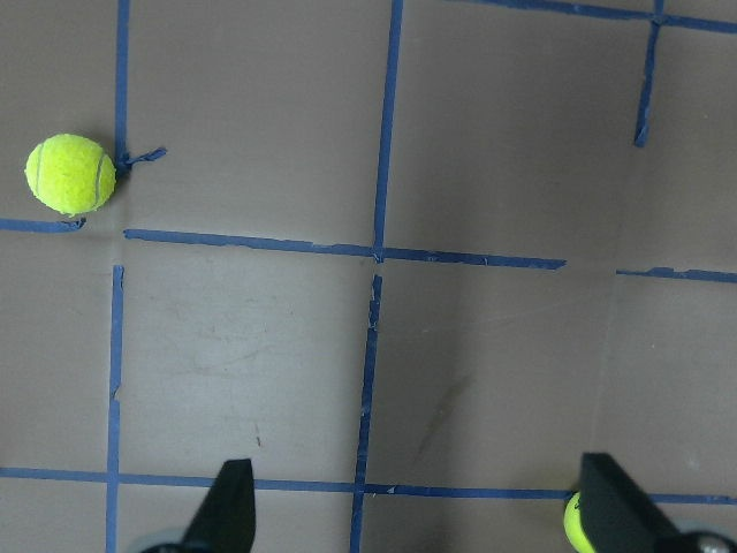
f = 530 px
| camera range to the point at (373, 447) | 53.3 centimetres |
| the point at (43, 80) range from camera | 46.8 centimetres |
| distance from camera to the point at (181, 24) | 47.0 centimetres |
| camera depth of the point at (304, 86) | 48.5 centimetres |
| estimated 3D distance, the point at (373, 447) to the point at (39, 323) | 33.8 centimetres |
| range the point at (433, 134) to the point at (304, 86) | 12.6 centimetres |
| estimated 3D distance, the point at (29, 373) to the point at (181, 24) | 35.2 centimetres |
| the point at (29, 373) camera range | 50.0 centimetres |
